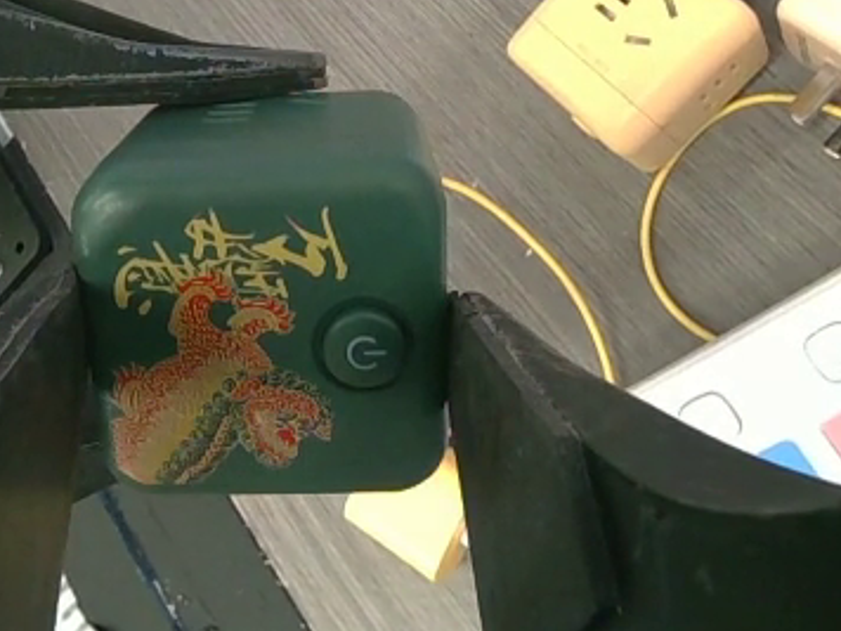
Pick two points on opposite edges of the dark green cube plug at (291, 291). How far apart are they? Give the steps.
Real span ≈ 5.5 cm
Edges: (83, 291), (445, 291)
Span in pixels = 445 − 83 = 362 px
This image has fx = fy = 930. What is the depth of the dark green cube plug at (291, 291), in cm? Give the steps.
Distance = focal length × real span ÷ span in pixels = 930 × 5.5 ÷ 362 = 14.1 cm
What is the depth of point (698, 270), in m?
0.32
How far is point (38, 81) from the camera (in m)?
0.16
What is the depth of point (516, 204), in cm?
35.6
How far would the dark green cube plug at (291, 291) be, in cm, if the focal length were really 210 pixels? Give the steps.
Distance = focal length × real span ÷ span in pixels = 210 × 5.5 ÷ 362 = 3.2 cm
